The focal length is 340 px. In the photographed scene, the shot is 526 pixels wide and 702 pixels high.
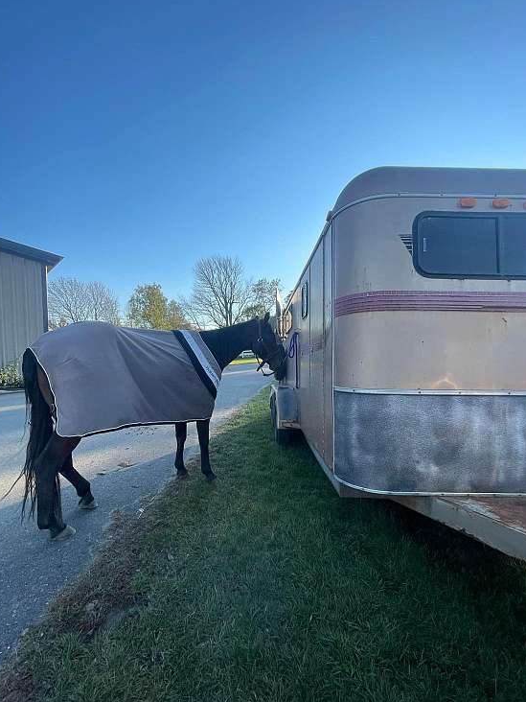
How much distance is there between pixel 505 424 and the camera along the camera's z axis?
6.86 ft

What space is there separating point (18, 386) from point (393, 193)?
18.6 metres

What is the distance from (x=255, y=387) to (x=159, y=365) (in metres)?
12.5

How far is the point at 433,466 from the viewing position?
2.11 meters

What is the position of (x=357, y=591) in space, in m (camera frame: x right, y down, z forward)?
(0.61, 1.54, 2.18)

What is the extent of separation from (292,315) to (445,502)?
358 centimetres

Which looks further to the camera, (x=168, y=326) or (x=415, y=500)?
(x=168, y=326)

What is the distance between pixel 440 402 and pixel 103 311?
133ft

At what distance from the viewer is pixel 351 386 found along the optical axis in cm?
222

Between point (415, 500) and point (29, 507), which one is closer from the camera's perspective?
point (415, 500)

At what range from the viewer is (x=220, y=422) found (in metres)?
7.93

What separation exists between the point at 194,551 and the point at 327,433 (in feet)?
4.60

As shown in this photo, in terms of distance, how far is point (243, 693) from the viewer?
1.56 m

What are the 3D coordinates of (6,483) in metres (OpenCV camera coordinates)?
(-3.35, 1.73, 4.41)

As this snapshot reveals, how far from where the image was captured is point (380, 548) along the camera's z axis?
2.63 m

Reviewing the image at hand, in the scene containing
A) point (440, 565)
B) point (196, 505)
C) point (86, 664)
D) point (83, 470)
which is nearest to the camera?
point (86, 664)

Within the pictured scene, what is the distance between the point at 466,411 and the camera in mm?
2097

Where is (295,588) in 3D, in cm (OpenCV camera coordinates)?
(21, 157, 224)

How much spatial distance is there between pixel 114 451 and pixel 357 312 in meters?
5.22

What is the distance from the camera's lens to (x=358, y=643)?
1.81 m

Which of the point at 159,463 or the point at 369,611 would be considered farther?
the point at 159,463

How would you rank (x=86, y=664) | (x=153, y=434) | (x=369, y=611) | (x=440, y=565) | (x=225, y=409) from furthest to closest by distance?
(x=225, y=409), (x=153, y=434), (x=440, y=565), (x=369, y=611), (x=86, y=664)

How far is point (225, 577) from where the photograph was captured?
237 cm
